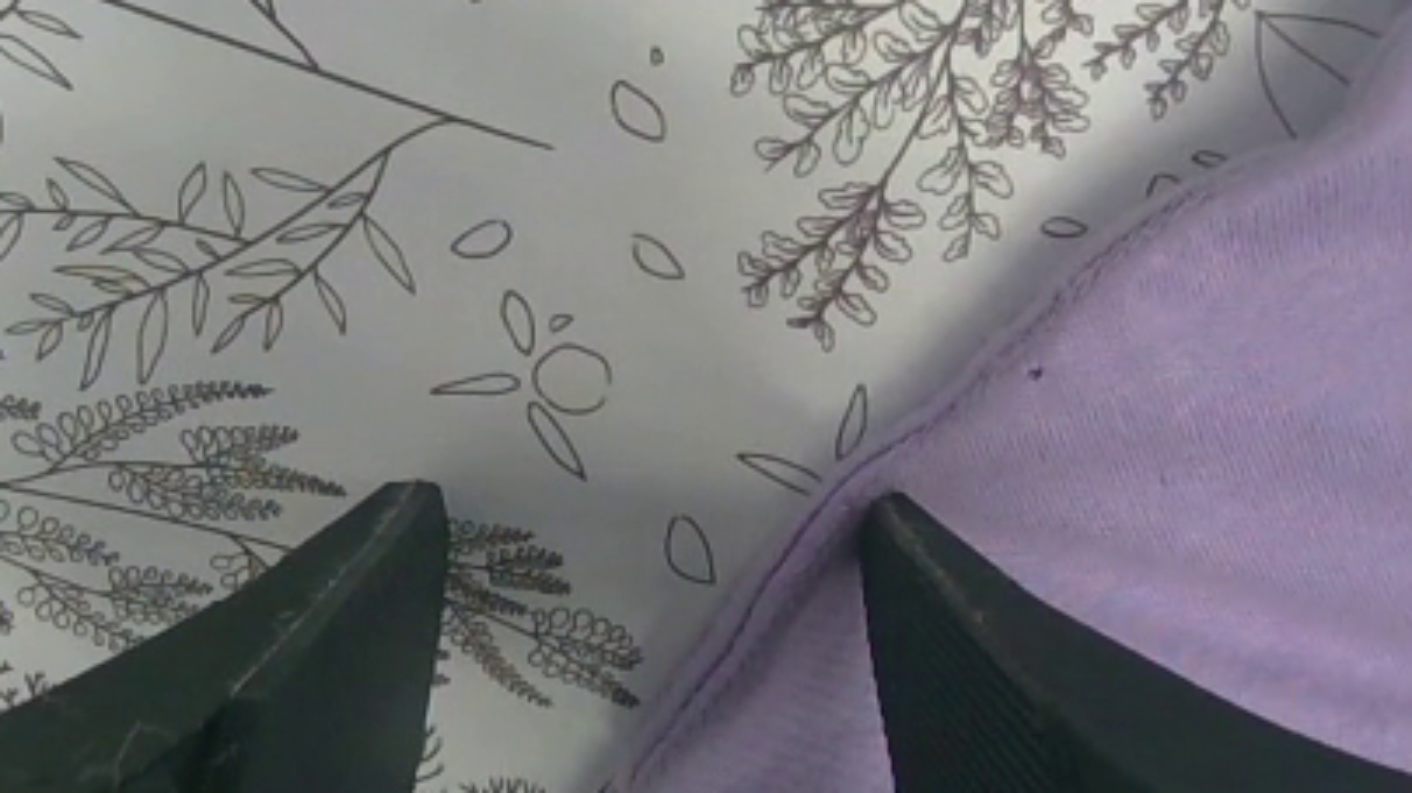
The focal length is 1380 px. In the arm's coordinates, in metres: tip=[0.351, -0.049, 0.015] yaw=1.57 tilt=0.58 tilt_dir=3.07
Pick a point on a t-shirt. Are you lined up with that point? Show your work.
T-shirt: at (1382, 379)
Where the gripper would land: (640, 509)
Error right in the picture: about 0.080 m
Error up in the picture: about 0.016 m
Picture right, in the arm's axes = (cos(yaw), sin(yaw)) = (cos(1.57), sin(1.57)) = (0.001, 1.000)
Picture up, in the arm's axes = (-sin(yaw), cos(yaw)) = (-1.000, 0.001)
Move = error right * picture right + error up * picture up = 0.080 * (0.001, 1.000) + 0.016 * (-1.000, 0.001) = (-0.016, 0.080) m
Goal = tip + move = (0.351, -0.049) + (-0.016, 0.080) = (0.335, 0.031) m
Distance to move = sqrt((-0.016)^2 + 0.080^2) = 0.082 m
Lined up (within 0.02 m)? 0.082 >= 0.02, so no
